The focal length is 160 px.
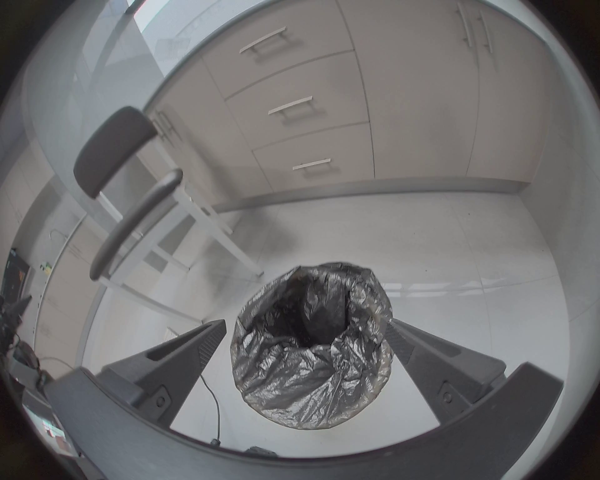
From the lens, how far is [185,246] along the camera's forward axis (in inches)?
38.48

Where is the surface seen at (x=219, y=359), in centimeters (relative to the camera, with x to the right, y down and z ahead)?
(-27.3, 40.8, 44.5)

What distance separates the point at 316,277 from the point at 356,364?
14.0 centimetres

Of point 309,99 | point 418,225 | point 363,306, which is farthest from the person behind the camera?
point 418,225

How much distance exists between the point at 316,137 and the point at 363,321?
1.836ft

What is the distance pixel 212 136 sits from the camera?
22.03 inches

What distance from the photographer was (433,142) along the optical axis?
38.7 centimetres

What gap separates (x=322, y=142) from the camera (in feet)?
1.687

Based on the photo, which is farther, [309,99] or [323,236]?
[323,236]

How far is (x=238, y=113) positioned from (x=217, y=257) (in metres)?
0.658

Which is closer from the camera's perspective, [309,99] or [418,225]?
[309,99]

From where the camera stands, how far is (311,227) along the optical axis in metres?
0.691

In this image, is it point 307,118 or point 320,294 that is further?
point 307,118

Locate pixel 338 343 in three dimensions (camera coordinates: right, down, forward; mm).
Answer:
(59, 153, 213)

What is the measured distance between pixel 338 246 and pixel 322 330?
1.187 ft

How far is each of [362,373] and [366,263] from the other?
0.385 meters

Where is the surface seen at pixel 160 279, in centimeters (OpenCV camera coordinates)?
(-91.2, 25.8, 84.7)

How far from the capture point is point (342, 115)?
0.420 metres

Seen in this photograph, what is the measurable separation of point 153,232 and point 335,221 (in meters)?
0.622

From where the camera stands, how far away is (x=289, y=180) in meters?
0.688

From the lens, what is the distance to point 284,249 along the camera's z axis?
658mm

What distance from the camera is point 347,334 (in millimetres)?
222

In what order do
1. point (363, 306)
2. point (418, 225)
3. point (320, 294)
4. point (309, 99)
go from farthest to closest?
point (418, 225) > point (309, 99) > point (320, 294) > point (363, 306)
